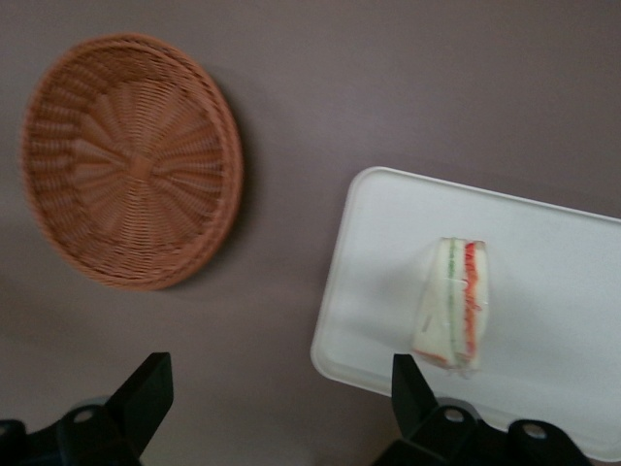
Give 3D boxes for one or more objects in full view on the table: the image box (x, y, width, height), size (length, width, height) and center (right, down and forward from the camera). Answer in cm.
- brown wicker basket: [22, 34, 221, 256], [28.0, 28.0, 5.9], [-20.7, -7.9, 45.9] cm

